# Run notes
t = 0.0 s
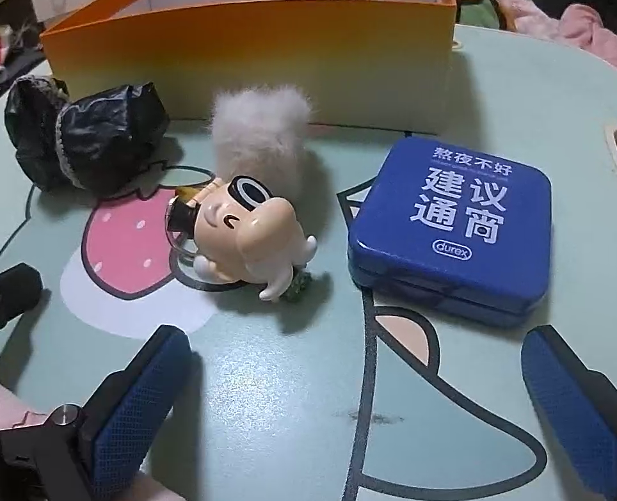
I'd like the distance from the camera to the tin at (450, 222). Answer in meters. 0.122m.
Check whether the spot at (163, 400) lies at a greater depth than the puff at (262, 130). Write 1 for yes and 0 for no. 0
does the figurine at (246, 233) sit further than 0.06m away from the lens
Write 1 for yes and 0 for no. 1
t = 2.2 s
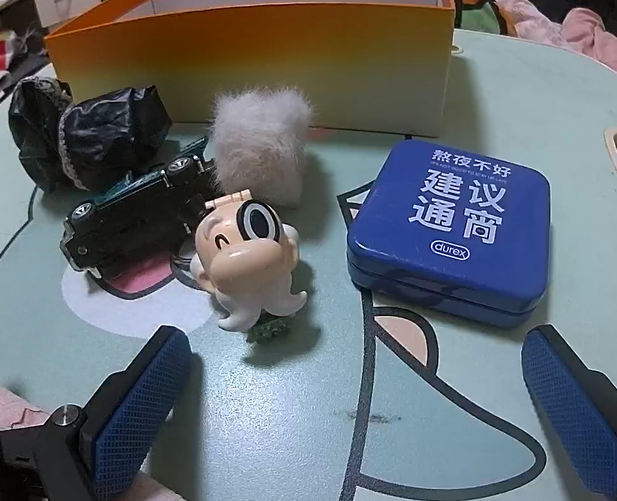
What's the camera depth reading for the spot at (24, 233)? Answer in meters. Maybe 0.184m.
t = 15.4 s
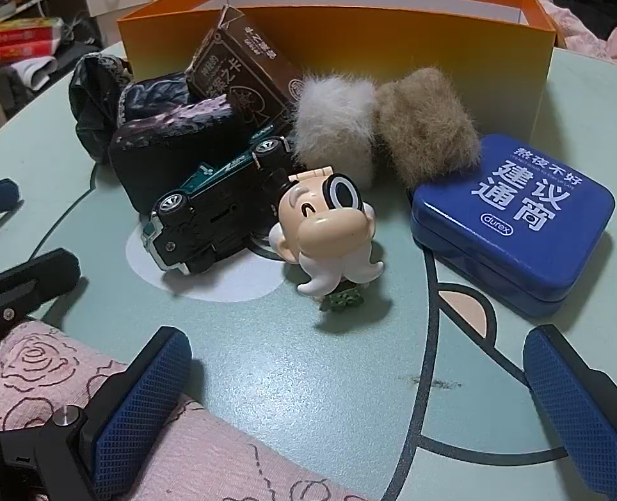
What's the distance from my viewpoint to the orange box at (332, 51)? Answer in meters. Around 0.164m.
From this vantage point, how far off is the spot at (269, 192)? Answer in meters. The camera is 0.145m from the spot at (269, 192).
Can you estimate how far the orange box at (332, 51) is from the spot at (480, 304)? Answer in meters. Close to 0.126m.
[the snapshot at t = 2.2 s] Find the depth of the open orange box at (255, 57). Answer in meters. The depth is 0.163m.
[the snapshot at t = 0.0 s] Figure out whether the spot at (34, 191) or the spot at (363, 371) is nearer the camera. The spot at (363, 371) is closer.
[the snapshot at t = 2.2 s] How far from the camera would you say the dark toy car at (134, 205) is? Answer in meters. It's about 0.142m away.
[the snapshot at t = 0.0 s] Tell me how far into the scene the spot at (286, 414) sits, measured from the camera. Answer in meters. Its depth is about 0.111m.
